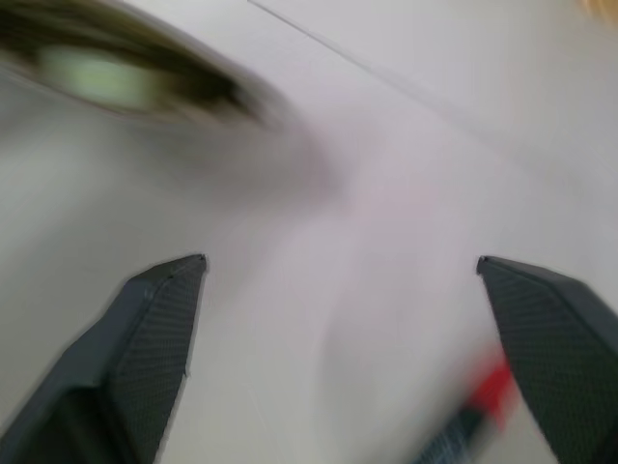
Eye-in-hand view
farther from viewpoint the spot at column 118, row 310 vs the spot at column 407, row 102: The spot at column 407, row 102.
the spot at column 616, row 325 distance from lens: 2.5 inches.
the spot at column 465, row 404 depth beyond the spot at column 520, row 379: 3.4 inches.
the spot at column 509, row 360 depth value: 3.4 inches.
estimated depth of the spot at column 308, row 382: 6.3 inches.
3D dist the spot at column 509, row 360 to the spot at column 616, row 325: 1.1 inches.
